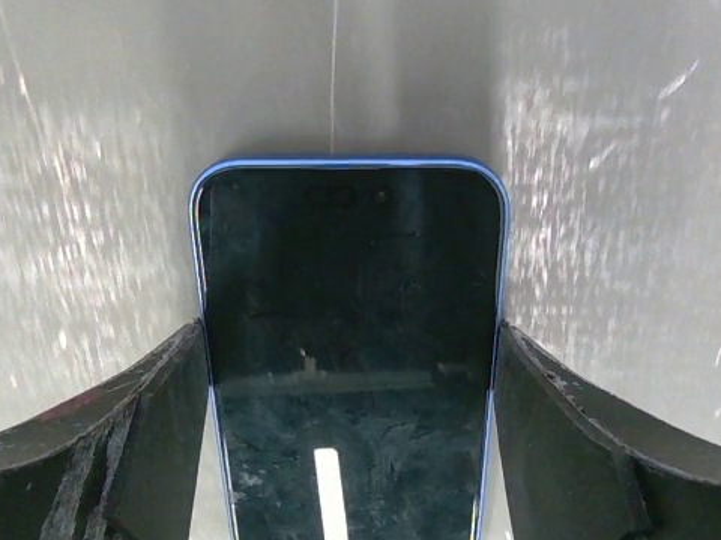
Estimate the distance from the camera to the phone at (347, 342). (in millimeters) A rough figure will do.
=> Roughly 142 mm from the viewpoint.
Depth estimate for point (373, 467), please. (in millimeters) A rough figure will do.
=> The camera is 157 mm from point (373, 467).
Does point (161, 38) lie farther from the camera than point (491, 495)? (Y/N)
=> N
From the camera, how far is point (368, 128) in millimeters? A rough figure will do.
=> I'd estimate 132 mm.
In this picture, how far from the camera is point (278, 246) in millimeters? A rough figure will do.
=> Its depth is about 134 mm.
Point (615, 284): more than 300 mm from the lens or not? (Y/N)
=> N
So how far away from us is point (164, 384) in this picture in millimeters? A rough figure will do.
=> Looks like 106 mm.
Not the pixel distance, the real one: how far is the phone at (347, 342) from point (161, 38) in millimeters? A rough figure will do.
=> It comes to 80 mm.
